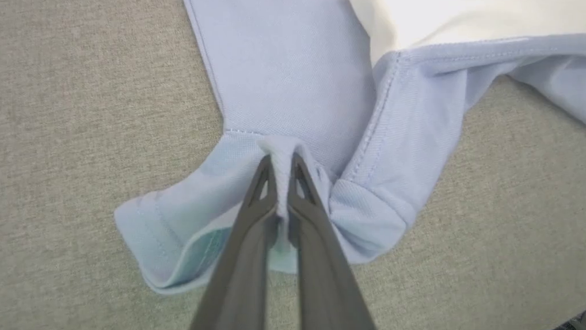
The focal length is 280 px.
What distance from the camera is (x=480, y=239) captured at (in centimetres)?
17.3

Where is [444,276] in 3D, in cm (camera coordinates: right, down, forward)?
(8.4, 6.2, 16.6)

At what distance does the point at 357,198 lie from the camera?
11.9 cm

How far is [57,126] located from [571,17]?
289 millimetres

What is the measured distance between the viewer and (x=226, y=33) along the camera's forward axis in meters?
0.16

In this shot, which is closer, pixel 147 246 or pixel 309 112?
pixel 147 246

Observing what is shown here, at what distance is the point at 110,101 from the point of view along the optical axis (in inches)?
5.48

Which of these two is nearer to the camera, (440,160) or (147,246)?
(147,246)

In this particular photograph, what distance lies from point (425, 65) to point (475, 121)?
6.8 cm

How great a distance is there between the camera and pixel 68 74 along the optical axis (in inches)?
5.41

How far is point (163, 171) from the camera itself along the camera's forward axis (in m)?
0.14

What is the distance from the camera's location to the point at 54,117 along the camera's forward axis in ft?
0.43

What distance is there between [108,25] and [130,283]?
5.56 inches

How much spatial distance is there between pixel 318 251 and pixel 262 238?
0.01m

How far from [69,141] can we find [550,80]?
286 millimetres

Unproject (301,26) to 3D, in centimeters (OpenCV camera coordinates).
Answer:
(0.5, -8.7, 16.9)

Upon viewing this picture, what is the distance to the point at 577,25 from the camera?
0.505 feet

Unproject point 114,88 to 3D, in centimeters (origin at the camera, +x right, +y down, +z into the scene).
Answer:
(-9.6, -4.1, 14.1)

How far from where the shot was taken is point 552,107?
19.9 cm
